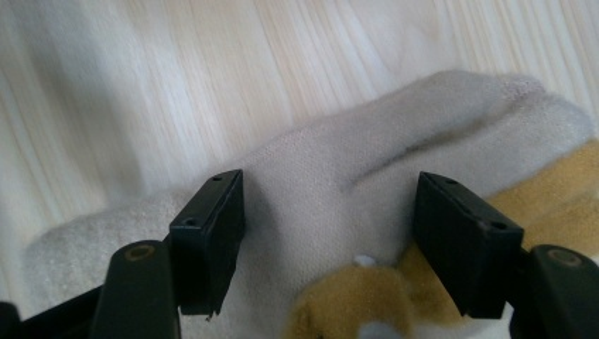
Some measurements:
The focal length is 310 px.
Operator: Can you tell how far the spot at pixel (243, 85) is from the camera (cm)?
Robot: 13.1 centimeters
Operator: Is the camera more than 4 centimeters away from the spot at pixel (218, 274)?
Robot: Yes
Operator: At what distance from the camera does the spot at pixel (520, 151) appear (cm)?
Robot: 10.3 centimeters
